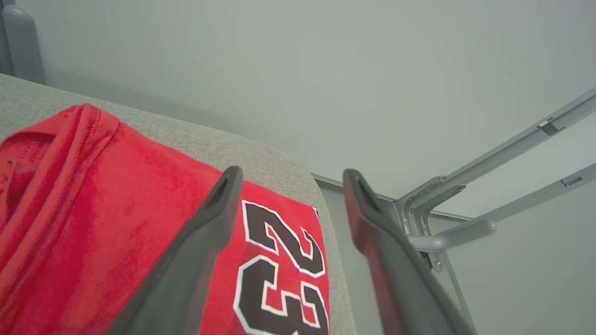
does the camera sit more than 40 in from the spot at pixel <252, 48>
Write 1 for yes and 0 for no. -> 0
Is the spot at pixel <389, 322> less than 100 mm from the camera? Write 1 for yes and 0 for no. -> 1
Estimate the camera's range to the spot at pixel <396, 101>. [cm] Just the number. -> 55.6
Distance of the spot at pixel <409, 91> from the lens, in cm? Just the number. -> 53.5
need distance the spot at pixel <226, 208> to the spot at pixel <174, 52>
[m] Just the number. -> 0.432
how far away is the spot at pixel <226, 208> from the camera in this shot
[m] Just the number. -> 0.083
